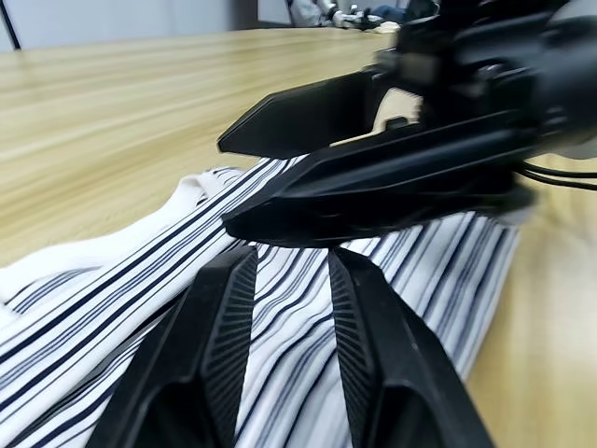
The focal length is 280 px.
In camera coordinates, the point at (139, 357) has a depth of 5.6 cm.
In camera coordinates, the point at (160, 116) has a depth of 36.0 cm.
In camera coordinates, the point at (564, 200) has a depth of 27.2 cm.
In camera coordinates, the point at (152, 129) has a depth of 32.7 cm.
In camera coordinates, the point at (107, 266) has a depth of 15.7 cm.
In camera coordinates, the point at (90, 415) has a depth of 10.7 cm.
